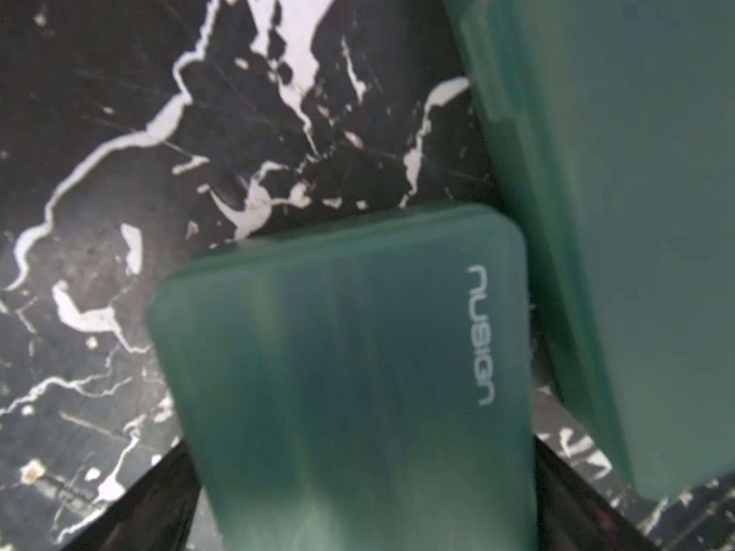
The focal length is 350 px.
### what is distance of point (38,539) to the camera
(in mm)
Looks like 101 mm.

### What's the z-distance of point (592,301) from the camera? (in mm)
Roughly 65 mm.

### What's the distance from my viewpoint to point (185,434)? (in mm)
66 mm, roughly.

### How long would a straight line from point (569,422) to point (414,11) be? (in mm)
They're about 111 mm apart.

### Point (592,301) to point (185,434), how far? (in mm)
Looks like 79 mm.

